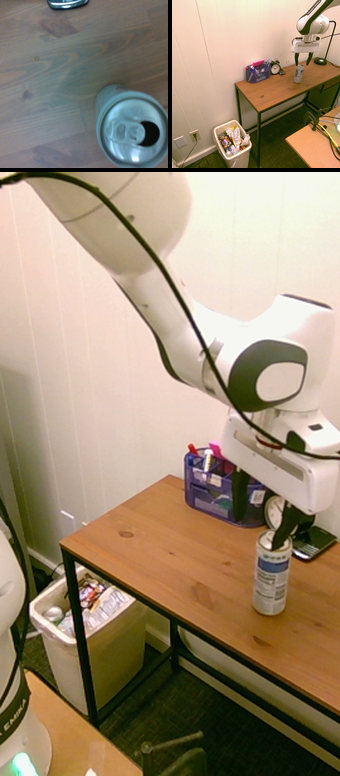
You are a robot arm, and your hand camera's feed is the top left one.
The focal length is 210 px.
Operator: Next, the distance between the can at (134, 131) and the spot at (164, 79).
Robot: approximately 141 millimeters
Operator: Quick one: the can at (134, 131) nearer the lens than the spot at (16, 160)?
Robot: yes
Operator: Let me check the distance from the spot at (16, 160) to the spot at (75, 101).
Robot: approximately 121 millimeters
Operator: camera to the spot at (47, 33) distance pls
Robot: approximately 301 millimeters
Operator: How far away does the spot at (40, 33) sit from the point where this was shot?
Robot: approximately 302 millimeters
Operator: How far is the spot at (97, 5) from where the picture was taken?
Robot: approximately 298 millimeters
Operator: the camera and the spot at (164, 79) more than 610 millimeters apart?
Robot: no
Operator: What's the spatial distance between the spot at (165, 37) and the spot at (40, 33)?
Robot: approximately 174 millimeters
